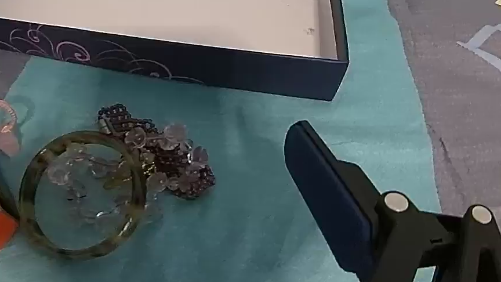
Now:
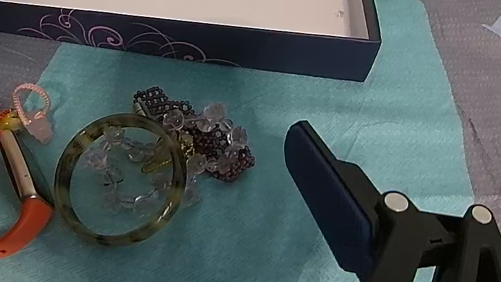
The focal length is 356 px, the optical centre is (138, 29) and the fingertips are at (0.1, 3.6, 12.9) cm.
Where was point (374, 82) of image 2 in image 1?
[341, 101]
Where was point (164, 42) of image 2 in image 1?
[130, 59]
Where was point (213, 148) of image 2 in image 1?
[175, 166]
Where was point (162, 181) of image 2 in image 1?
[123, 198]
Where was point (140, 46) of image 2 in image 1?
[106, 62]
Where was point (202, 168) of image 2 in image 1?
[162, 186]
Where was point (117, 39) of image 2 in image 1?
[84, 54]
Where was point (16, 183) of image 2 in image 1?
out of view
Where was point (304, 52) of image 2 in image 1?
[270, 71]
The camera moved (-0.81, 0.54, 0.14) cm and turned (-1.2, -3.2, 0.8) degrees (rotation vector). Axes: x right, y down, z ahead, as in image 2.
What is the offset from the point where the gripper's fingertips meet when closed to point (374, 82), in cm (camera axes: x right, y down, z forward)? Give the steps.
Match in image 1: (341, 101)
Lens distortion: noticeable, but triangulation still works here
Without the rotation = (341, 101) rotated by (1.2, 3.2, -0.8) degrees = (368, 93)
Shift in y = 93 - 82 = 11 px
Pixels from centre = 93 - 29 = 64 px
Depth = (focal length * move down - pixels from centre * move ahead) / shift = (356 * 0.54 - 64 * 0.14) / 11 = (192.24 - 8.96) / 11 = 183.28 / 11 = 16.7 cm
Right of the camera ~ 13.3 cm
Down from the camera ~ 3.0 cm
Offset = (right, down, depth) - fingertips = (13.3, 3.0, 16.7) - (0.1, 3.6, 12.9) = (13.2, -0.6, 3.8) cm
Between the fingers? no
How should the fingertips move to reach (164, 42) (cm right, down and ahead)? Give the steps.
Match in image 1: (130, 59)
Lens distortion: small
Without the rotation = (130, 59) rotated by (1.2, 3.2, -0.8) degrees = (150, 51)
Shift in x = 150 - 164 = -14 px
Pixels from centre = 150 - 138 = 12 px
Depth = (focal length * move right - pixels from centre * move ahead) / shift = (356 * (-0.81) - 12 * 0.14) / (-14) = (-288.36 - 1.68) / (-14) = -290.04 / (-14) = 20.7 cm
Right of the camera = (x - centre x) * depth / focal length = (164 - 138) * 20.7 / 356 = 1.5 cm
Down from the camera = (y - centre y) * depth / focal length = (42 - 29) * 20.7 / 356 = 0.8 cm
Offset = (right, down, depth) - fingertips = (1.5, 0.8, 20.7) - (0.1, 3.6, 12.9) = (1.4, -2.8, 7.8) cm
Between the fingers? no
